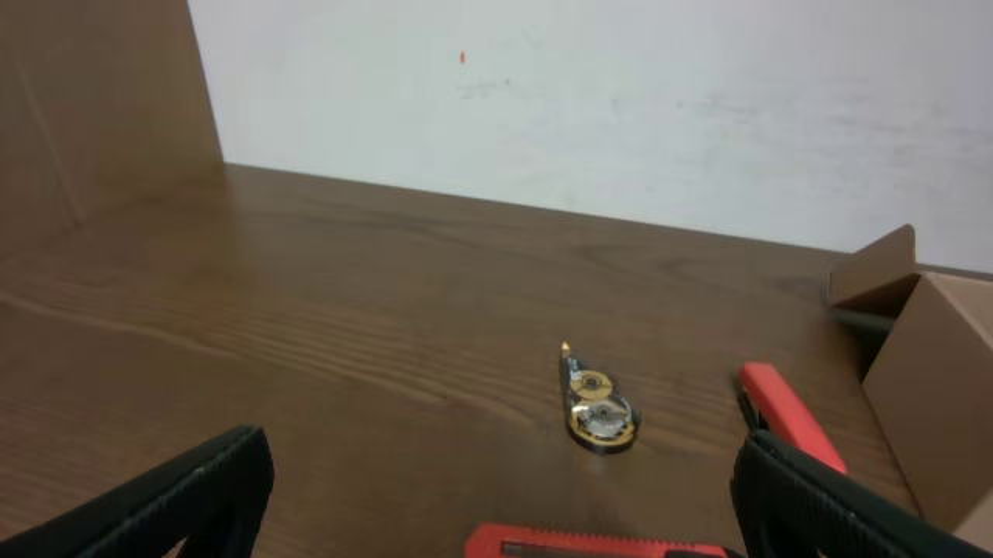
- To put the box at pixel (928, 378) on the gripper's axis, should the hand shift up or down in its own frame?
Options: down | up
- down
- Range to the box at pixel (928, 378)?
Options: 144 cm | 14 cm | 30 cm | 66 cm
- 30 cm
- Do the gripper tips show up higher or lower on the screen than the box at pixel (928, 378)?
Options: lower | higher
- lower
